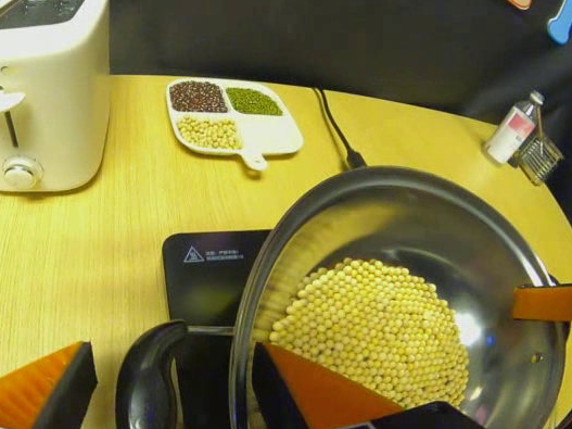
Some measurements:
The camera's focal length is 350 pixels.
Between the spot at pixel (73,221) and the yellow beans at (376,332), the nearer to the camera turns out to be the yellow beans at (376,332).
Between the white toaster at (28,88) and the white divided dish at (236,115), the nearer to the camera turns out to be the white toaster.
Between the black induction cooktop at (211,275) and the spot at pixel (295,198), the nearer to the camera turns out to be the black induction cooktop at (211,275).
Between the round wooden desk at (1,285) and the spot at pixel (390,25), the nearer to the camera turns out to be the round wooden desk at (1,285).
